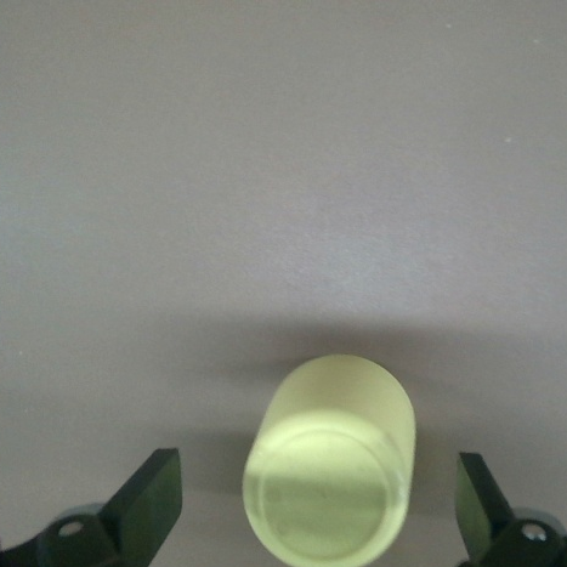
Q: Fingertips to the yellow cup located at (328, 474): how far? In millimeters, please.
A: About 8 millimeters.
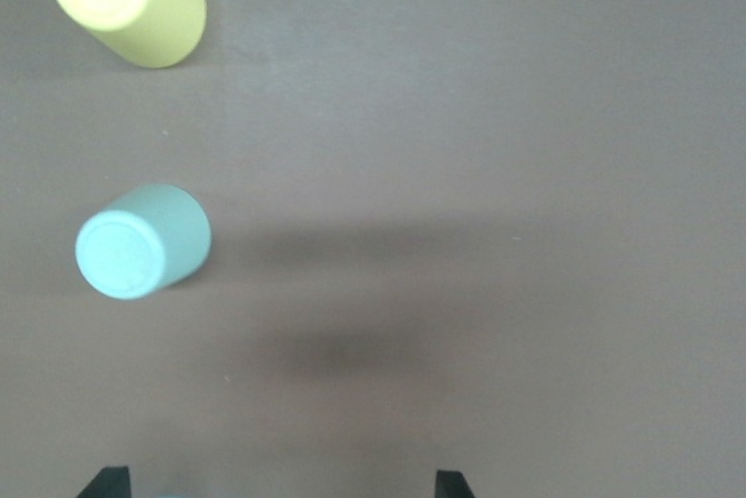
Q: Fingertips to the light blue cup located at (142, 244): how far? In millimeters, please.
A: About 196 millimeters.
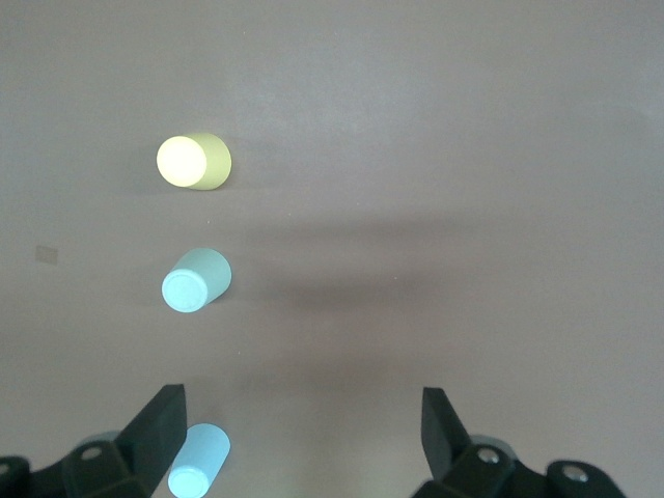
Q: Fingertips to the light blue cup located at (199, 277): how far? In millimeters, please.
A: About 356 millimeters.
